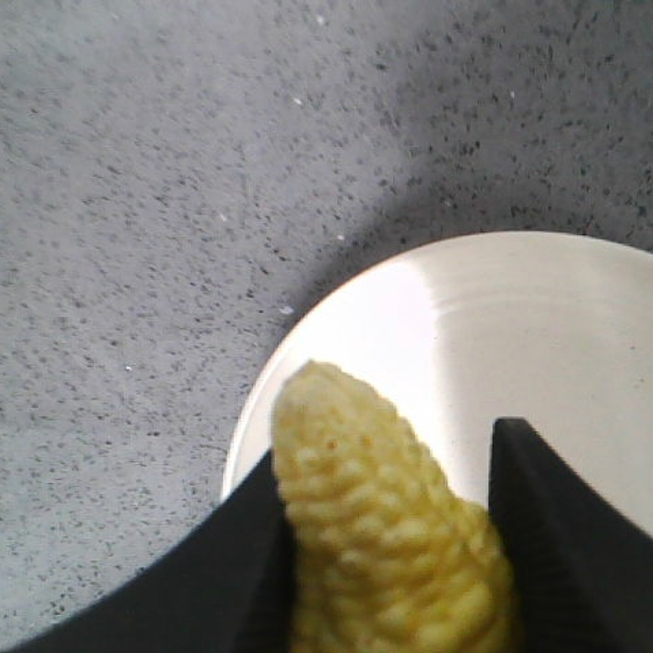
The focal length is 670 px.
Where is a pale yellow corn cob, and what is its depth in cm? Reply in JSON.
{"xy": [402, 567], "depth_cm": 7.6}
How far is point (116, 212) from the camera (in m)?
0.258
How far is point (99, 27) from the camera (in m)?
0.258
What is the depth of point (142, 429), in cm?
25.8
